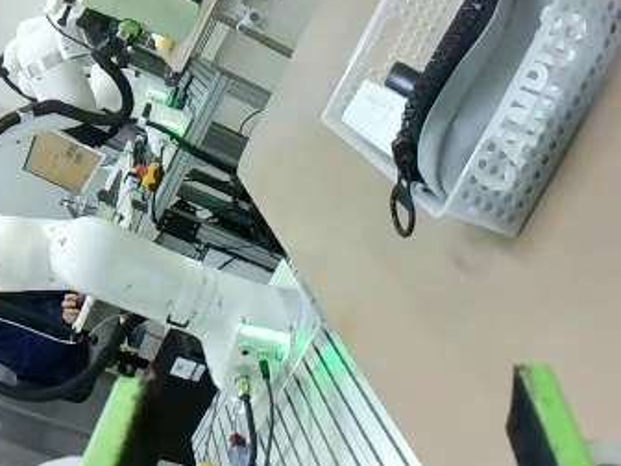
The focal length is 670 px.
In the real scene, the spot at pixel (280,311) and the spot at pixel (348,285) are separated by 36.4cm, point to point.
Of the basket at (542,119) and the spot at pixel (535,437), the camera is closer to the spot at pixel (535,437).
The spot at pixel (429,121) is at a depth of 45.5cm.
